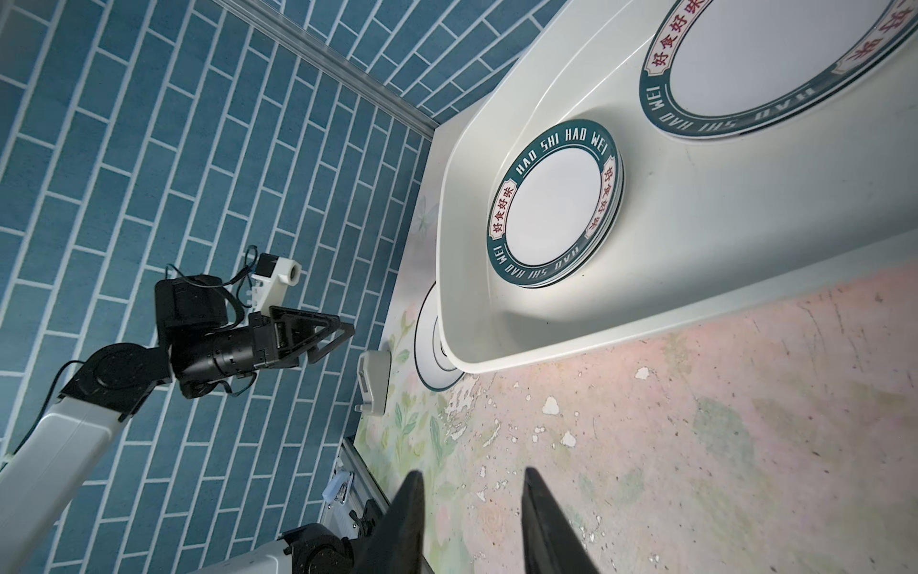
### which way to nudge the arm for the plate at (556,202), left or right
Confirmed: right.

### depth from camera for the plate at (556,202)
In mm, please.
Roughly 365 mm from the viewpoint.

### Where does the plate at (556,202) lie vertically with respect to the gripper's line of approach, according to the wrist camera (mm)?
15 mm up in the tool frame.

